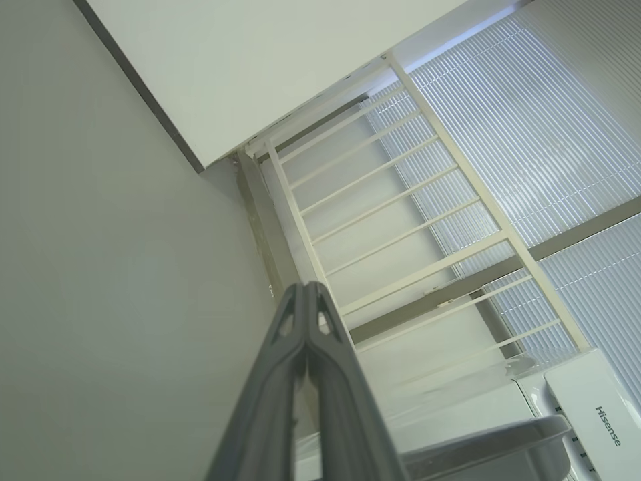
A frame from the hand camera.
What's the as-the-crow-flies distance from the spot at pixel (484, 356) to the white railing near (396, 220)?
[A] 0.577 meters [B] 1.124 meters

A

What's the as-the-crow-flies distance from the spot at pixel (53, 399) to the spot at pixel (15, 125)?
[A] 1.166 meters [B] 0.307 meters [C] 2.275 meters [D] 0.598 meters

D

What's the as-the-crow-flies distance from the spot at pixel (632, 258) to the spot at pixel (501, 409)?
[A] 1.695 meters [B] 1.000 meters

B

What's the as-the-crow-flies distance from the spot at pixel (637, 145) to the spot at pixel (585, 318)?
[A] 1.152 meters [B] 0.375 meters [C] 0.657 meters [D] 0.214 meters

C

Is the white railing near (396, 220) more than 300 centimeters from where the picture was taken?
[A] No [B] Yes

A

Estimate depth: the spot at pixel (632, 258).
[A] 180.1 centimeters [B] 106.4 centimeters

B

